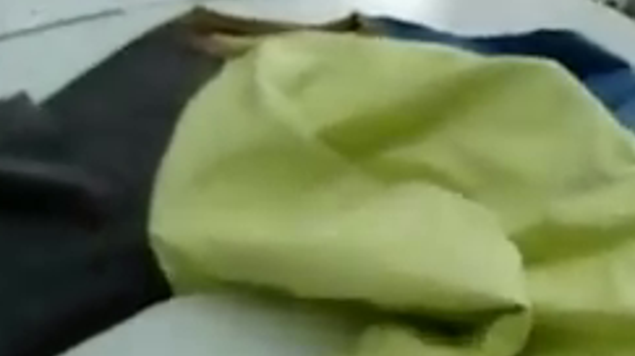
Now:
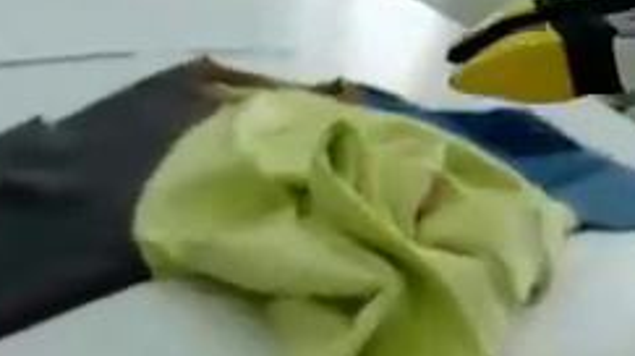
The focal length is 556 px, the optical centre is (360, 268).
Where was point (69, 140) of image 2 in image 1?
[62, 118]
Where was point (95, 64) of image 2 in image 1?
[81, 27]
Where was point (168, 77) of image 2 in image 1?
[161, 33]
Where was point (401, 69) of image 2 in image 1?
out of view
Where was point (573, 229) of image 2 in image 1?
out of view
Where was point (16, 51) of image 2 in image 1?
out of view
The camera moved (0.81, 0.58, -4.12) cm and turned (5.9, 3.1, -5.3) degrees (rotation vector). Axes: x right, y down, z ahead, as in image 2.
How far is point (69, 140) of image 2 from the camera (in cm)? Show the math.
In image 1: (62, 118)
Lens distortion: too large to triangulate
Depth ≈ 27.8 cm
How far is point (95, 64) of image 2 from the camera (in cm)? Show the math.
In image 1: (81, 27)
Lens distortion: too large to triangulate
Depth ≈ 38.9 cm
